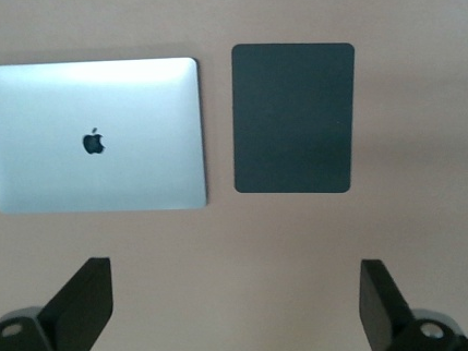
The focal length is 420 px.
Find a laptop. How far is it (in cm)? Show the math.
Position in the image: (102, 135)
Opposite edges: (86, 62), (93, 210)
Apparent size = √((93 - 86)² + (210 - 62)²) = 148 px
Actual size ≈ 21.1 cm
Depth = focal length × actual size / apparent size = 420 × 21.1 / 148 = 59.9 cm
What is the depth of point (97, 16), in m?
0.561
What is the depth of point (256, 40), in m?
0.564
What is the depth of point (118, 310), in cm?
64.2
